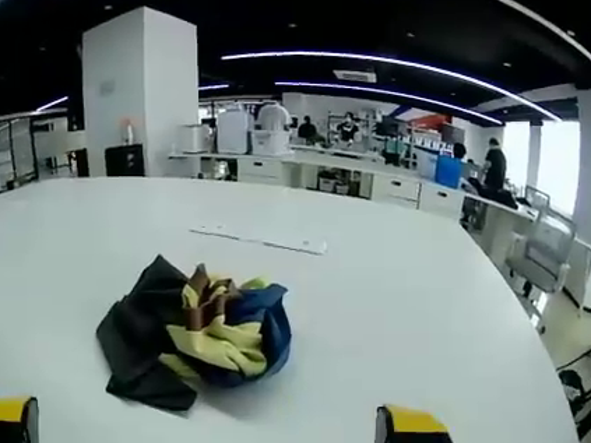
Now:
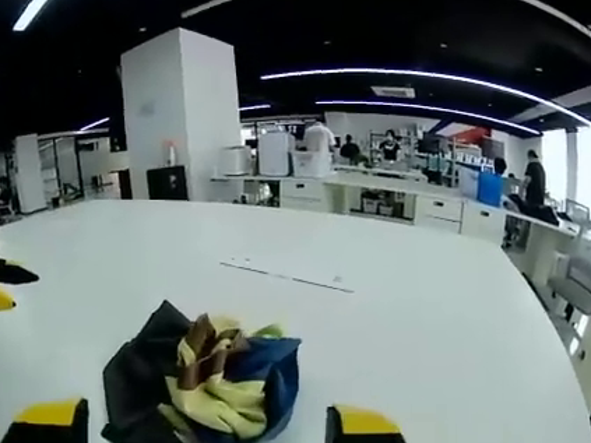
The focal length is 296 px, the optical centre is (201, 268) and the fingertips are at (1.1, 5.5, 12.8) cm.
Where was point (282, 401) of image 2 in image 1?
[278, 342]
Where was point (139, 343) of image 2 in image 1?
[135, 296]
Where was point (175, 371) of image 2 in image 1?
[178, 317]
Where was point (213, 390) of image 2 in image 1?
[217, 332]
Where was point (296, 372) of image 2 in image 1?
[286, 318]
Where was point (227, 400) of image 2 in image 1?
[231, 340]
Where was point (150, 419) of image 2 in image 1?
[154, 370]
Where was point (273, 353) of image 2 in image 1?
[263, 300]
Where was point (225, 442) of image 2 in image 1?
[232, 380]
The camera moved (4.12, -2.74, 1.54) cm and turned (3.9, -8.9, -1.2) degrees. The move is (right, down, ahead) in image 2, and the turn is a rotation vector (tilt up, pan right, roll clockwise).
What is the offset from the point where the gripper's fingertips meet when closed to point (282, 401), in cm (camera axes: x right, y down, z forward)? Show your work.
In image 1: (278, 342)
Lens distortion: too large to triangulate
Depth by eye ≈ 23.5 cm
Right of the camera ≈ 7.2 cm
Down from the camera ≈ 11.7 cm
From the fingertips = (right, down, depth) - fingertips = (7.2, 11.7, 23.5) - (1.1, 5.5, 12.8) = (6.1, 6.2, 10.7) cm
If I closed now, would that point be between the fingertips? no
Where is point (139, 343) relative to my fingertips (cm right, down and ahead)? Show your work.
In image 1: (135, 296)
Lens distortion: small
Without the rotation = (135, 296) rotated by (-3.9, 8.9, 1.2) degrees = (181, 315)
Parallax in x = 181 - 139 = 42 px
Pixels from centre = 181 - 201 = -20 px
Depth = (focal length · move right - pixels from centre · move ahead) / parallax = (296 · 4.12 - (-20) · 1.54) / 42 = (1219.52 - (-30.8)) / 42 = 1250.32 / 42 = 29.8 cm
Right of the camera ≈ -6.5 cm
Down from the camera ≈ 7.8 cm
From the fingertips = (right, down, depth) - fingertips = (-6.5, 7.8, 29.8) - (1.1, 5.5, 12.8) = (-7.6, 2.3, 17.0) cm
If I closed now, would that point be between the fingertips? no
